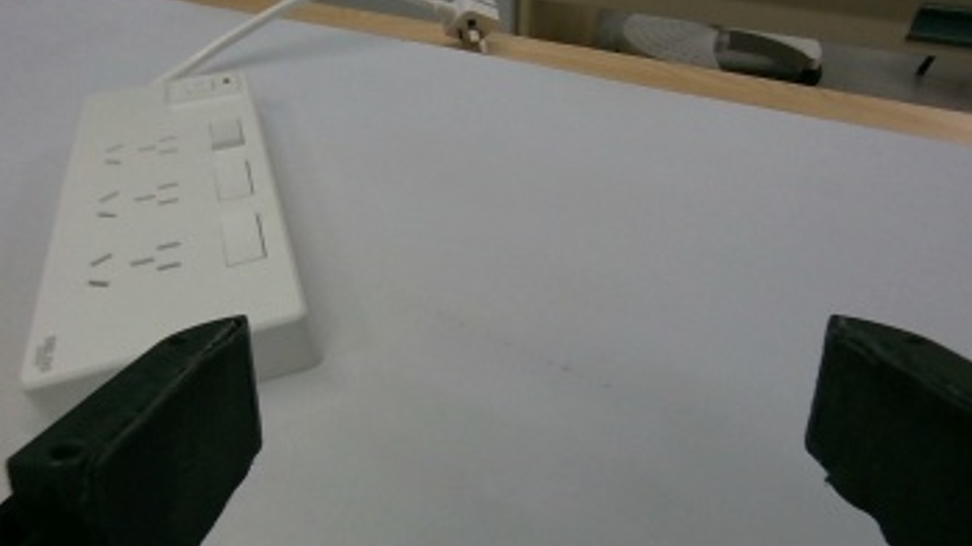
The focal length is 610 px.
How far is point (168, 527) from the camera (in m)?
0.068
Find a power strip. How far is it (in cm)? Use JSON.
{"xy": [160, 227], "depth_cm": 23.2}
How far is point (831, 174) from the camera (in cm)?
29.5
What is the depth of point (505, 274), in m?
0.244
